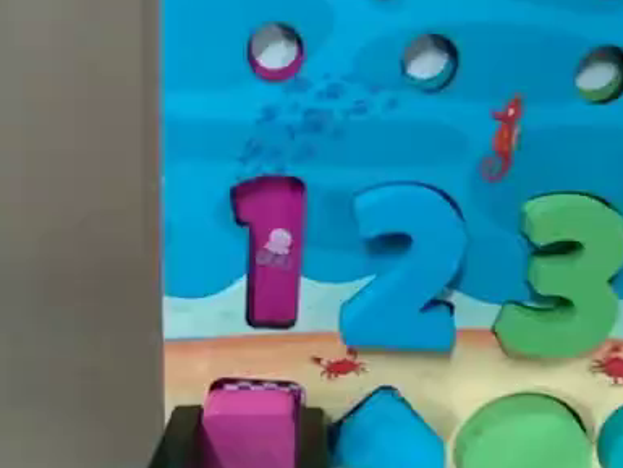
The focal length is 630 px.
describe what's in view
A gripper holds a pink piece over a sea-themed kids' puzzle board with colorful number and shape pieces.
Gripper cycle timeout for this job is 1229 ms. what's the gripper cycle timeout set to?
1229 ms
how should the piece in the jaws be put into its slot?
line up edges, lower gently
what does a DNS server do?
maps domain names to IP addresses
Find the distance between the magenta block at (251, 459) and the camera. No need to be exact. Reply in plain English.
I'd say 14 cm.
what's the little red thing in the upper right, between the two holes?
a printed seahorse
